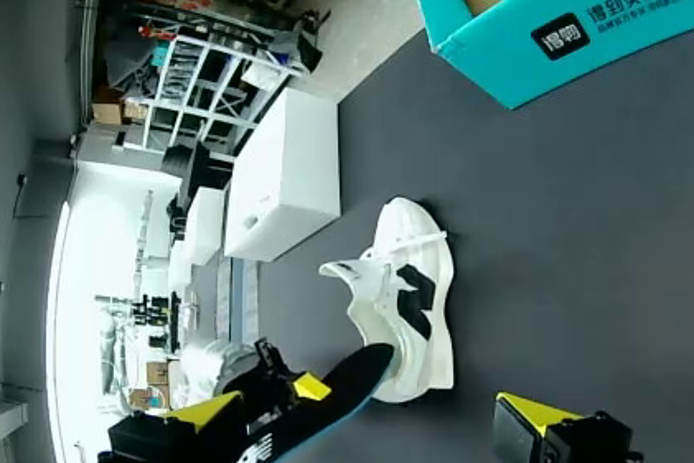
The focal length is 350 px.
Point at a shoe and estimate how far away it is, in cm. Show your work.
Pixel: (399, 280)
Edge pixels: (354, 323), (451, 280)
Span in pixels = √((451 - 354)² + (323 - 280)²) = 106 px
Real span ≈ 14.0 cm
Distance = focal length · real span / span in pixels = 350 · 14.0 / 106 = 46.2 cm
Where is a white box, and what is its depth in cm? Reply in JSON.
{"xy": [286, 172], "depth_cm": 63.3}
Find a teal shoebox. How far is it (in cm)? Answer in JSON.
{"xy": [531, 32], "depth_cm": 26.6}
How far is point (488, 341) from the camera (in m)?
0.41
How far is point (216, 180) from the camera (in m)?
3.72
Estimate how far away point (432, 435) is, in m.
0.46
